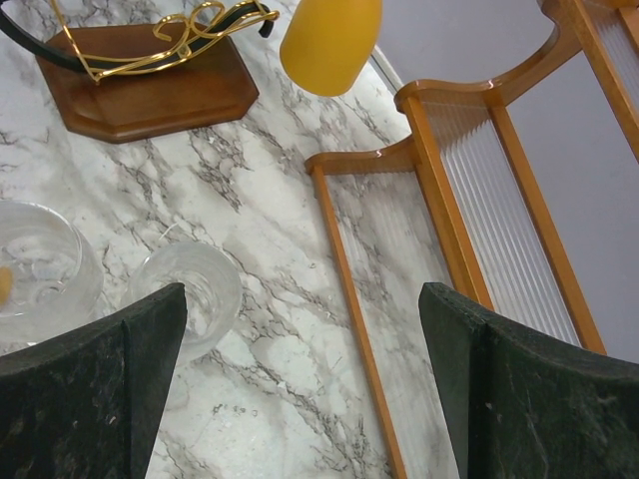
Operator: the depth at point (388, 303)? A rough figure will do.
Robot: Approximately 19 inches.
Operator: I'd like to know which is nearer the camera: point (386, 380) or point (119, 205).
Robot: Pretty sure it's point (119, 205).
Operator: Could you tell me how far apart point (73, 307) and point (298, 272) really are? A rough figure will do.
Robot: Around 10 inches, point to point.
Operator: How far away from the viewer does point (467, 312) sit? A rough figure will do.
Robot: 4 inches from the camera.
